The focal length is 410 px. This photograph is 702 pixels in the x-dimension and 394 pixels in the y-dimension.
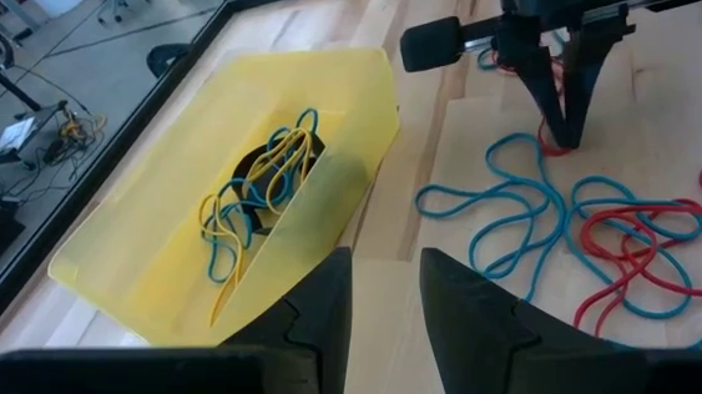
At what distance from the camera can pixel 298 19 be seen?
22.16 inches

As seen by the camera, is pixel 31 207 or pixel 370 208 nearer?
pixel 370 208

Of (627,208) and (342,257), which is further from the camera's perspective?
(627,208)

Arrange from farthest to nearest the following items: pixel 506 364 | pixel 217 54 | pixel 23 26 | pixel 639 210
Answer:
pixel 23 26 → pixel 217 54 → pixel 639 210 → pixel 506 364

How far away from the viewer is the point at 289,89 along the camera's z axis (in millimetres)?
404

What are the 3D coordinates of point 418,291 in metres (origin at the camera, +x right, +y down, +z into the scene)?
(0.041, 0.058, 0.249)

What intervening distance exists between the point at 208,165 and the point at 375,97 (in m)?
0.191

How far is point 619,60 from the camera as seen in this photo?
30.1 cm

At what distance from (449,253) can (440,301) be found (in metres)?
0.175

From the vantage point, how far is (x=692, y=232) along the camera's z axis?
8.23 inches

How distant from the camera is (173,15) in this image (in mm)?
3452

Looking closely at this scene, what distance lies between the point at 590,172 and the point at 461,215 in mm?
84

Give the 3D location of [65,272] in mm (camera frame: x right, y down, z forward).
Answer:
(-212, 56, 296)

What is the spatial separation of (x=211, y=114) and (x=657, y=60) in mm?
371

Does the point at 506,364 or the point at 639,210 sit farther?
the point at 639,210

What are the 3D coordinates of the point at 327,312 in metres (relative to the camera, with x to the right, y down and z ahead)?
(-0.004, 0.020, 0.069)

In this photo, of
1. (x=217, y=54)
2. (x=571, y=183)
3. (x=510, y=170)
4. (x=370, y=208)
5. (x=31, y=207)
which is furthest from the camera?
(x=31, y=207)

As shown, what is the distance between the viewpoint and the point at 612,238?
0.734 feet

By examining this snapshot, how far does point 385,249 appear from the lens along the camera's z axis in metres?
0.276

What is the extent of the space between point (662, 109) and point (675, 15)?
0.342ft

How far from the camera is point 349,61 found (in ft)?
1.093

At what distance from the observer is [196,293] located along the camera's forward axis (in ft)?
1.042

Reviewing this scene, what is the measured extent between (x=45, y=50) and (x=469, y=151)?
17.238ft
